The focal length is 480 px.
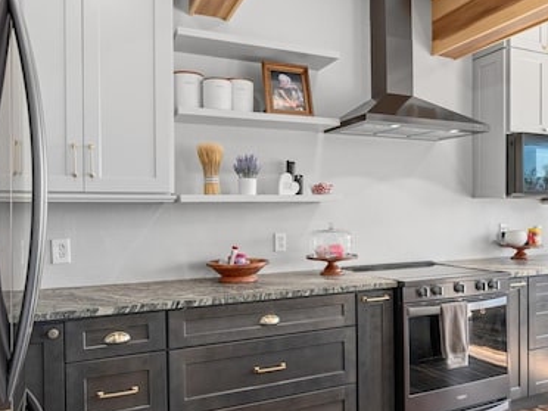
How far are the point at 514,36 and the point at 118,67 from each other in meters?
2.68

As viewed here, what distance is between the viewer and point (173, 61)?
2527 millimetres

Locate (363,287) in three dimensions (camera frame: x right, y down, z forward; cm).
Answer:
(48, 44, 252)

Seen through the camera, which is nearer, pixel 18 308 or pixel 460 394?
pixel 18 308

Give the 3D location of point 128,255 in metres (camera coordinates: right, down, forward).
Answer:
(-0.79, 0.28, 2.72)

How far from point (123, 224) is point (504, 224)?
288 cm

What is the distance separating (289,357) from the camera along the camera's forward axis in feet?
7.75

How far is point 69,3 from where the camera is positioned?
227cm

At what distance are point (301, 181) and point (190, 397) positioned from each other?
4.64 feet

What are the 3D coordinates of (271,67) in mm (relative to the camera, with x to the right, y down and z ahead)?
(-6, -830, 2911)

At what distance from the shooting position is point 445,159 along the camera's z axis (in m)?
3.55

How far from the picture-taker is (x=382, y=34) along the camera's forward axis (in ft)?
10.5

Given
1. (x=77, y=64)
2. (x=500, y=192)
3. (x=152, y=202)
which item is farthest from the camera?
(x=500, y=192)

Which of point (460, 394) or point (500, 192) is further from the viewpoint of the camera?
point (500, 192)

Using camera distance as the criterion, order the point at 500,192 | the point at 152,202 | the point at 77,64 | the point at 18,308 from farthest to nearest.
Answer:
the point at 500,192, the point at 152,202, the point at 77,64, the point at 18,308

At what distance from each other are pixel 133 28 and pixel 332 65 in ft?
4.42

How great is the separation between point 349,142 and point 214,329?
1632 mm

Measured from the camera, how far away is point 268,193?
3.04 metres

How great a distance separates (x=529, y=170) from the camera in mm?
3316

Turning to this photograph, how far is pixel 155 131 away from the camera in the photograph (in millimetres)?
2419

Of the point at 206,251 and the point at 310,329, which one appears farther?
the point at 206,251

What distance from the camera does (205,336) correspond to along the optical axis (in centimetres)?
221

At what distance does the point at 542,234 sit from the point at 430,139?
143 centimetres
